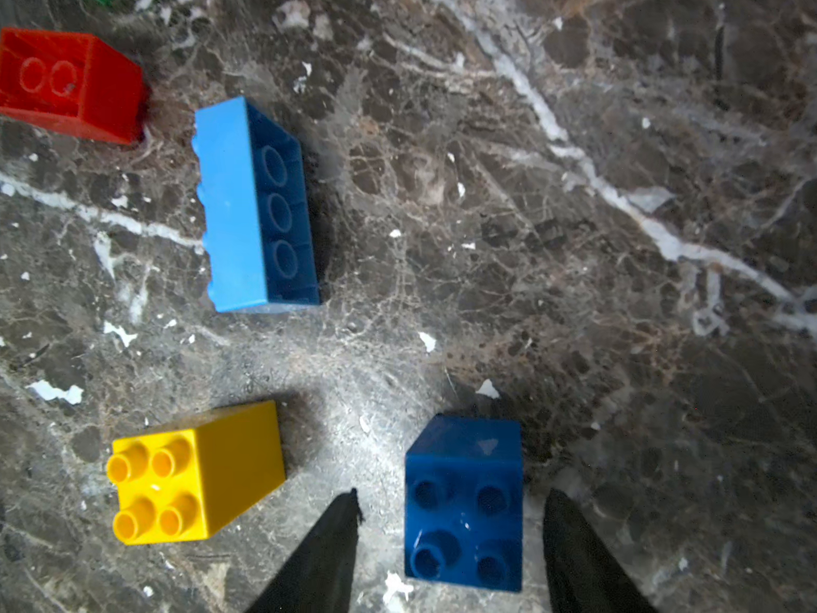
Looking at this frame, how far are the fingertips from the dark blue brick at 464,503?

1 centimeter

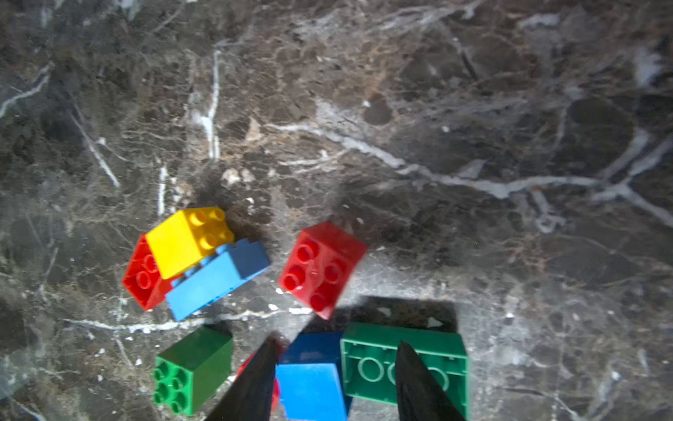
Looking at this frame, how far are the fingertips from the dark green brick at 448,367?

6 centimeters

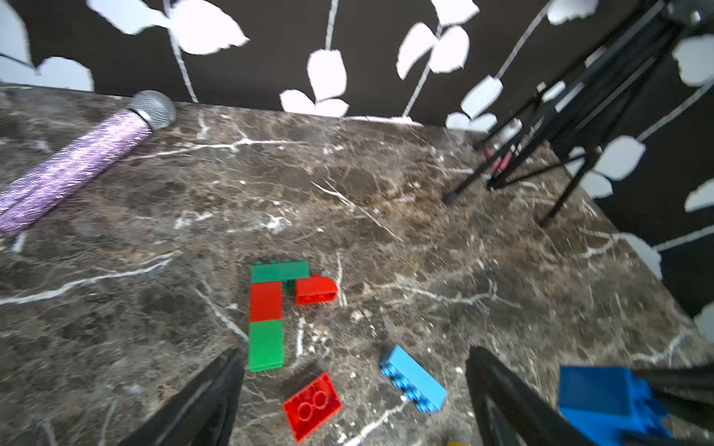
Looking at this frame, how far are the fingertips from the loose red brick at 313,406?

19 centimeters

